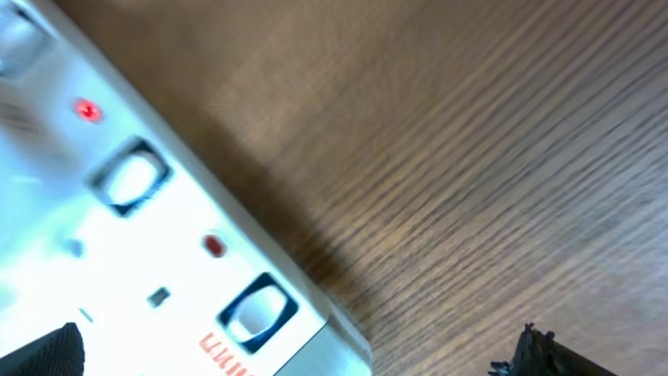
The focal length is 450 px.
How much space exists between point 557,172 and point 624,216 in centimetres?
2.4

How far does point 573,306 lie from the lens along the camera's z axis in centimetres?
14.6

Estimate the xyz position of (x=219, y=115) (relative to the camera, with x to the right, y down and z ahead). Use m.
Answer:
(-0.038, -0.024, 0.144)

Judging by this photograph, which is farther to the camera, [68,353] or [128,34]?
[128,34]

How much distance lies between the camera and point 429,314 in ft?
0.49

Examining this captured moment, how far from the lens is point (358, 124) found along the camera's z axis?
5.57 inches

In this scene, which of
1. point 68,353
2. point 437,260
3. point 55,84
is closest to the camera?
point 68,353

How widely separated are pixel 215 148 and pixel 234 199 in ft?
0.06

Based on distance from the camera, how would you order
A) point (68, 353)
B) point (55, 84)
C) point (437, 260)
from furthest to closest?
point (437, 260)
point (55, 84)
point (68, 353)

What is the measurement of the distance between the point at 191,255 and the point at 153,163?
29 mm

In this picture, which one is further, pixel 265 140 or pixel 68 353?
pixel 265 140

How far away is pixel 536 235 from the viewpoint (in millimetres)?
143

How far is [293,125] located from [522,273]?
0.284 ft

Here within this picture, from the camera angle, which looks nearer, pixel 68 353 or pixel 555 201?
pixel 68 353

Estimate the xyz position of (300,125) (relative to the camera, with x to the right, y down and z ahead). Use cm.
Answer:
(-1.1, -2.0, 14.3)

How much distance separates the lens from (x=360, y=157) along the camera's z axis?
14.3 cm

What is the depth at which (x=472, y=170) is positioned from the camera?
14.1cm

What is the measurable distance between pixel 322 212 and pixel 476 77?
0.205 feet

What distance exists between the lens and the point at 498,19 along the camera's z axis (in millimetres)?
135

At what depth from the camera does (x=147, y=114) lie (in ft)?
0.44

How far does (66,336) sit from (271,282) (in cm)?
5.7

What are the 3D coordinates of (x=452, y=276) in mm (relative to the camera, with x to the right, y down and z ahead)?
(38, 29, 147)

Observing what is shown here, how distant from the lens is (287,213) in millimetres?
147
